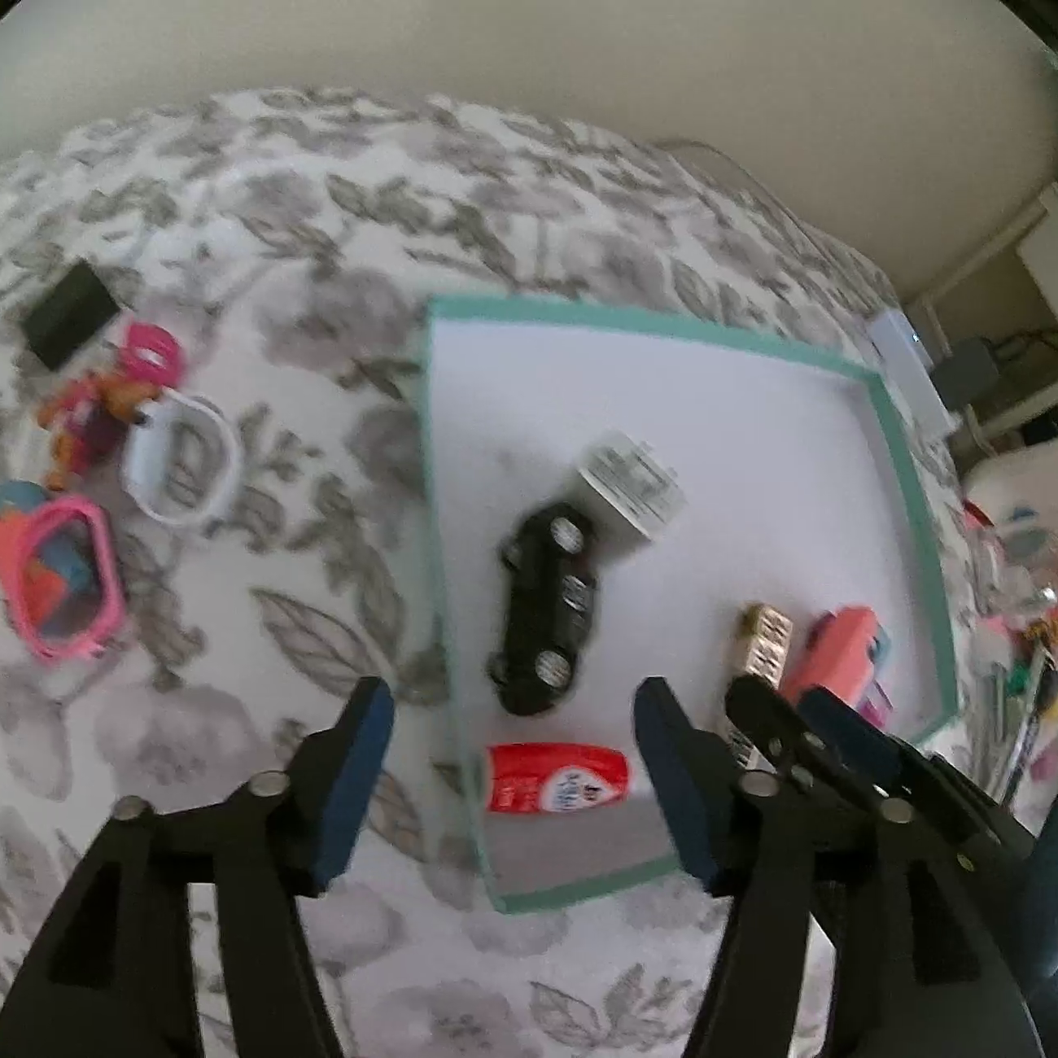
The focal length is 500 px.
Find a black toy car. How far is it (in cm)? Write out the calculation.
Pixel: (549, 553)
Opposite edges: (533, 714), (555, 502)
Apparent size = √((555 - 533)² + (714 - 502)²) = 213 px
True size ≈ 7.1 cm
Depth = focal length · true size / apparent size = 500 · 7.1 / 213 = 16.7 cm
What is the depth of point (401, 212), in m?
0.228
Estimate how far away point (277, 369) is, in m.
0.193
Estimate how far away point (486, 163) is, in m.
0.255
